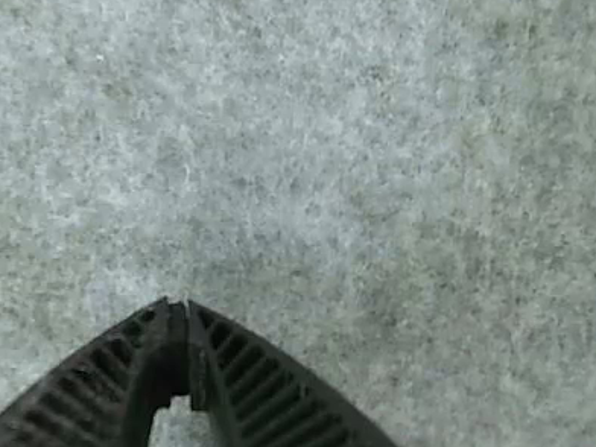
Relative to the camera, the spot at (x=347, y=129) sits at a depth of 5.7 inches.
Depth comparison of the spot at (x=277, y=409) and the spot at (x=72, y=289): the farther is the spot at (x=72, y=289).
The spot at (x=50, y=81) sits 5.5 inches from the camera.
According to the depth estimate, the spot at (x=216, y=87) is 5.6 inches from the camera.
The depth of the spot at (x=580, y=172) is 5.9 inches.
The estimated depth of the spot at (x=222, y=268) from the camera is 5.5 inches.
